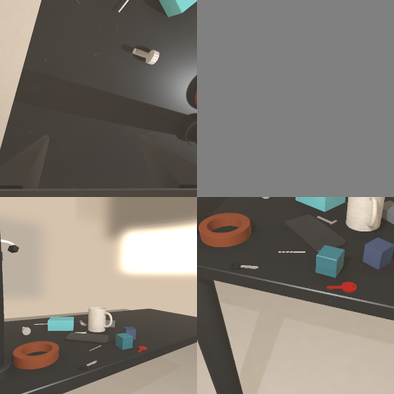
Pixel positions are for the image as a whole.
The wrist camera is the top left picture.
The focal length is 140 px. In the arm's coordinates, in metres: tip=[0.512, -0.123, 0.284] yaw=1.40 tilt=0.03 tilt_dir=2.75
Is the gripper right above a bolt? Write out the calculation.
Bolt: pixel (149, 56)
Going straight down, the gripper lands at: (87, 86)
Offset right in the picture ~ 0.133 m
Offset up in the picture ~ 0.071 m
Picture right, in the arm's axes = (cos(yaw), sin(yaw)) = (cos(1.40), sin(1.40)) = (0.170, 0.985)
Picture up, in the arm's axes = (-sin(yaw), cos(yaw)) = (-0.985, 0.170)
Move = offset right * picture right + offset up * picture up = 0.133 * (0.170, 0.985) + 0.071 * (-0.985, 0.170) = (-0.047, 0.143) m
Goal = tip + move = (0.512, -0.123) + (-0.047, 0.143) = (0.465, 0.020) m
Length of the move = sqrt((-0.047)**2 + 0.143**2) = 0.151 m
Lined up (within 0.02 m)? 0.151 >= 0.02, so no
